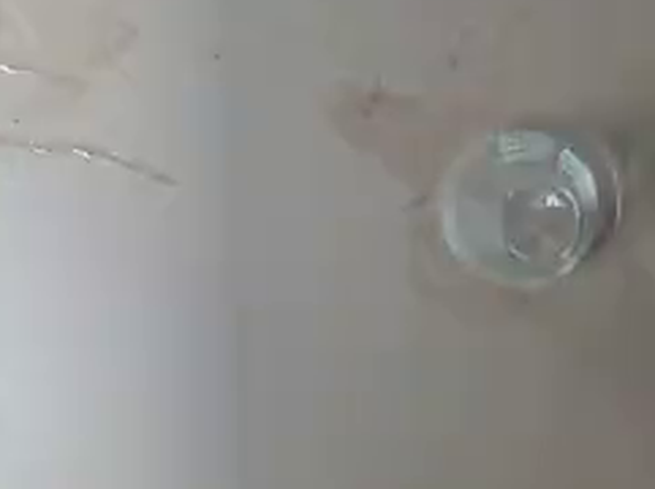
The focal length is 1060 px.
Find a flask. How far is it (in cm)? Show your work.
Position in the image: (525, 207)
Edges: (436, 209), (621, 209)
Size in pixels = 621 - 436 = 185 px
Real size ≈ 10.0 cm
Distance from the camera = focal length · real size / size in pixels = 1060 · 10.0 / 185 = 57.3 cm
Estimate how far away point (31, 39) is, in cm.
55.7
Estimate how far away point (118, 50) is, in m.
0.56
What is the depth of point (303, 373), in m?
0.59
